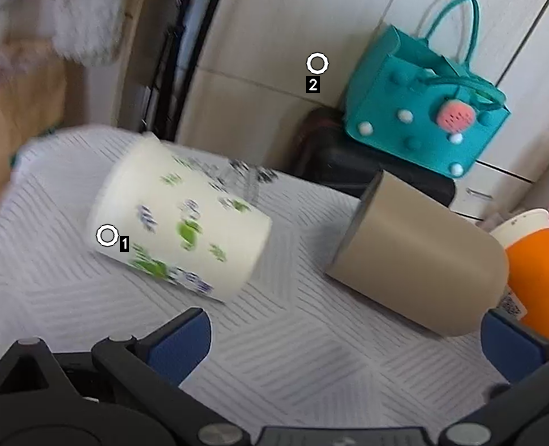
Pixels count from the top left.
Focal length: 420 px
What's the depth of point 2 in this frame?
868 mm

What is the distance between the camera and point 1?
191 mm

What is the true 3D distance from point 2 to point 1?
780 mm

